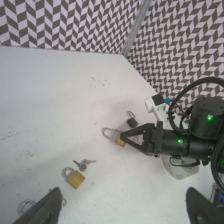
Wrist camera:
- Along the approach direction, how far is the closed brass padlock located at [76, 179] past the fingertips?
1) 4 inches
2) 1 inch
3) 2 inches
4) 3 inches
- 1
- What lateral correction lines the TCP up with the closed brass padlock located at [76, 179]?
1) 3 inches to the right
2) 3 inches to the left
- 2
